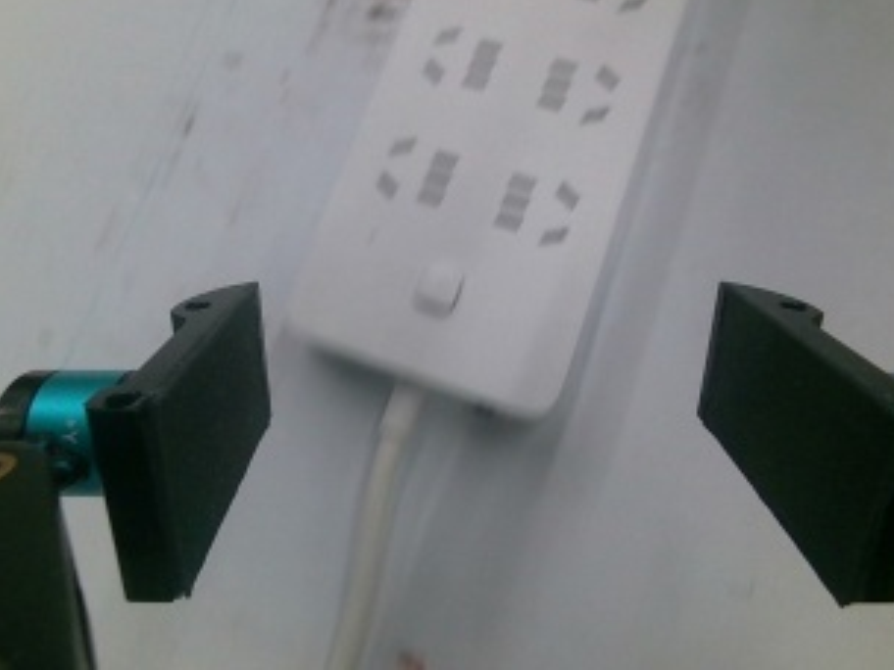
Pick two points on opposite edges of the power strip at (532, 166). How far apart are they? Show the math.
Physical size ~ 8.4 cm
Edge pixels: (369, 112), (622, 197)
Apparent size = sqrt((622 - 369)**2 + (197 - 112)**2) = 267 px
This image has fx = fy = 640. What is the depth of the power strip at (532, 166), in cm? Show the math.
Depth = focal length * physical size / apparent size = 640 * 8.4 / 267 = 20.1 cm
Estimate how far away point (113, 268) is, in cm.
23.4
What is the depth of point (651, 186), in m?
0.22
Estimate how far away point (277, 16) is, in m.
0.25
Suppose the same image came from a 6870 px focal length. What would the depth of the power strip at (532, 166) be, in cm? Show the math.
Depth = focal length * physical size / apparent size = 6870 * 8.4 / 267 = 216.1 cm
